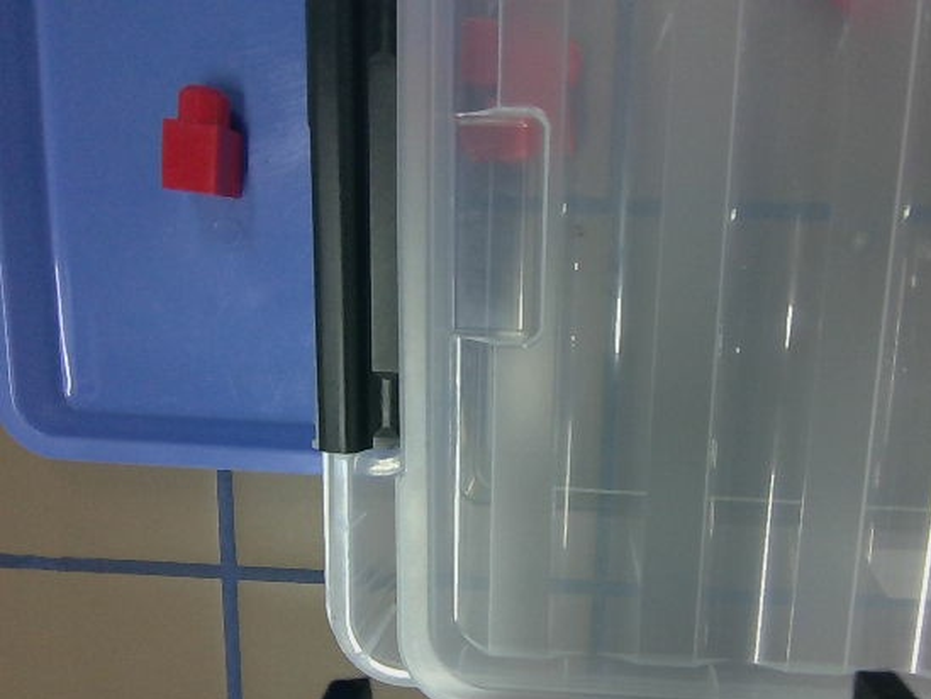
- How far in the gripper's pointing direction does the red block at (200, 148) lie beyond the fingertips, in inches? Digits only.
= 11.1
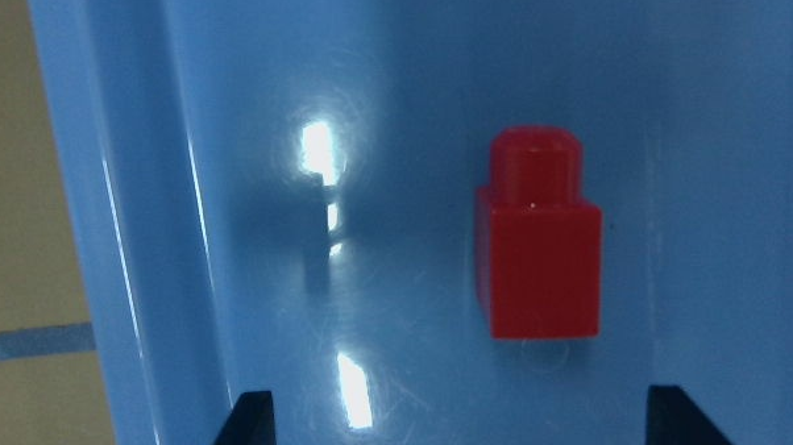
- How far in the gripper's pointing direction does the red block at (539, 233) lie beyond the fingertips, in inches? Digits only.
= 0.5
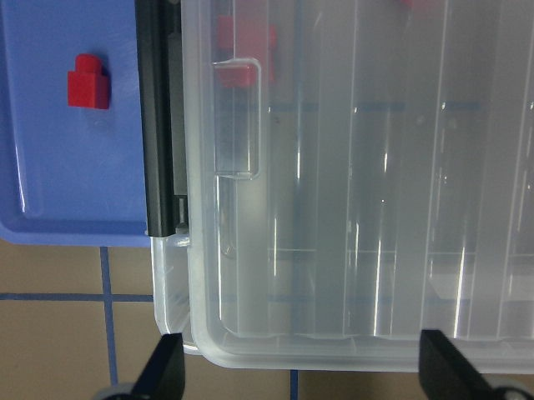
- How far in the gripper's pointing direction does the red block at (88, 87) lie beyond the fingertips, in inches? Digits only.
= 10.7
